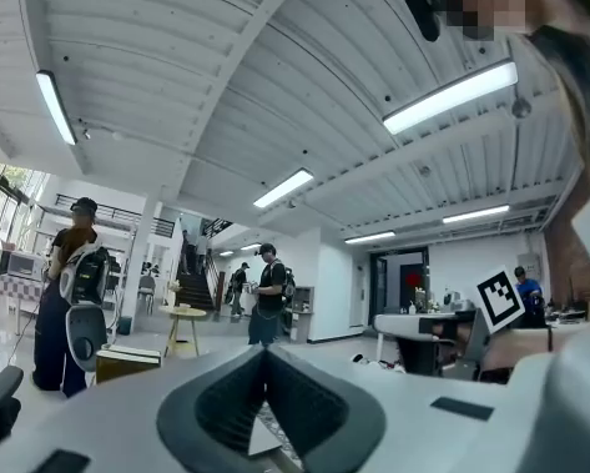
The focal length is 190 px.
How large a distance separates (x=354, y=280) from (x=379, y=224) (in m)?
1.70

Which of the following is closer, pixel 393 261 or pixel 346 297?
pixel 346 297

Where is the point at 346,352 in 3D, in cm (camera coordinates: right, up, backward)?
(108.8, -228.4, -335.5)

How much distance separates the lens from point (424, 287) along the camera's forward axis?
452.8 cm

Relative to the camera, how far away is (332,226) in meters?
4.68

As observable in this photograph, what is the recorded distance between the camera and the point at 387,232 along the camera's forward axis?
3.78m

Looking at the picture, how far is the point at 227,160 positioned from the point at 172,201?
63.59 inches

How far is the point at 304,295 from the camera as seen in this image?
427.3 cm

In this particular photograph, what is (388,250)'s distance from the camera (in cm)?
517.1

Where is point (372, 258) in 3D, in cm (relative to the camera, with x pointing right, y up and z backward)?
(232.1, -64.2, -551.1)

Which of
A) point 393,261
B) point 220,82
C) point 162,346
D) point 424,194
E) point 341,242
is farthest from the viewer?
point 393,261

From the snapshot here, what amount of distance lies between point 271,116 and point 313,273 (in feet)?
10.94

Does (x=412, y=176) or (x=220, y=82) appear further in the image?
(x=412, y=176)

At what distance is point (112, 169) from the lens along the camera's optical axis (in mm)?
2320

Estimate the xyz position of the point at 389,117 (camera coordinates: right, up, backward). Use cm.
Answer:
(81.7, 99.6, -141.7)

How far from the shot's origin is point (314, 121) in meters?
1.94

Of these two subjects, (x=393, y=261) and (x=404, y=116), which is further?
(x=393, y=261)

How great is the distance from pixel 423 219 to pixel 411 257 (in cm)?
215.1

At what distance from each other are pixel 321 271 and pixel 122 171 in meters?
4.55

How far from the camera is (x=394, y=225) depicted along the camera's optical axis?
403.2 centimetres

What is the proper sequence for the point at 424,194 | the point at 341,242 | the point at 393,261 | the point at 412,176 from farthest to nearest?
the point at 393,261, the point at 341,242, the point at 424,194, the point at 412,176

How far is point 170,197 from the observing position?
10.302 feet

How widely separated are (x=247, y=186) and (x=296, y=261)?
2.34 metres
